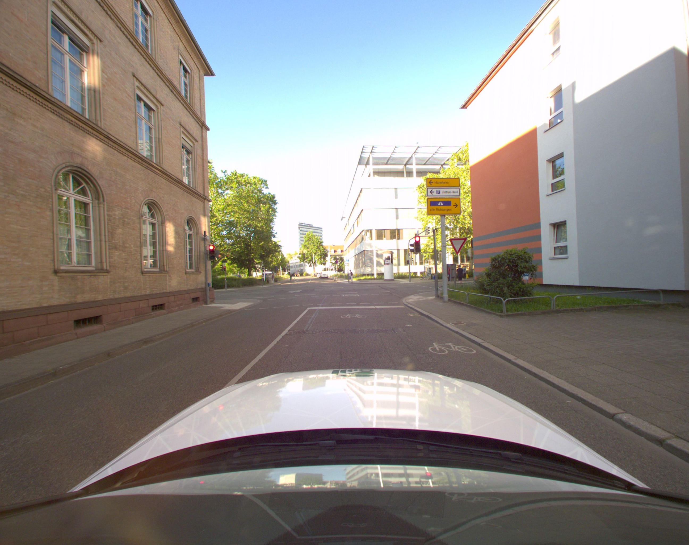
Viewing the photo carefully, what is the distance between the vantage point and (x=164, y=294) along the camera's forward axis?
34.8 ft

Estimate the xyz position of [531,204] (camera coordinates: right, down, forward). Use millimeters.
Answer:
(8691, -3135, 12321)

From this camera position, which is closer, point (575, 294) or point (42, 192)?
point (42, 192)

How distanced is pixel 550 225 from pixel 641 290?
4050mm

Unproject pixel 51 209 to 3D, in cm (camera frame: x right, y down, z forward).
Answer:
(-729, -150, 631)

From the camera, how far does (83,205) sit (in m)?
7.73

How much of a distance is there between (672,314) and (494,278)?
13.4 feet

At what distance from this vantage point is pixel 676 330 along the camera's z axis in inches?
201

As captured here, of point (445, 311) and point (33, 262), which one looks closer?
point (33, 262)

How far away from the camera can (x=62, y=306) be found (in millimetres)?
6479

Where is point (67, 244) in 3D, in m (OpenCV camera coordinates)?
(-7.68, -0.71, 7.01)

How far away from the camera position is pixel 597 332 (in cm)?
534

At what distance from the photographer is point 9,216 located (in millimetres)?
5448

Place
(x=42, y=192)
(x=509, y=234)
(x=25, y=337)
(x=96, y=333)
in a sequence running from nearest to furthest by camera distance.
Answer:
(x=25, y=337) → (x=42, y=192) → (x=96, y=333) → (x=509, y=234)

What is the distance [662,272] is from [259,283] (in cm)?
3815

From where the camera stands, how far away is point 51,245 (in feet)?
20.6

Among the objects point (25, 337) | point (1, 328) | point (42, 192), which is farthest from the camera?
point (42, 192)

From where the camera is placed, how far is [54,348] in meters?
5.93

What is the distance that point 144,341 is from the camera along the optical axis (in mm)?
6527

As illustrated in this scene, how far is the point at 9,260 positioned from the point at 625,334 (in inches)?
497

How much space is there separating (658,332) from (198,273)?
16531mm

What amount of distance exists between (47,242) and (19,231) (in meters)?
0.59
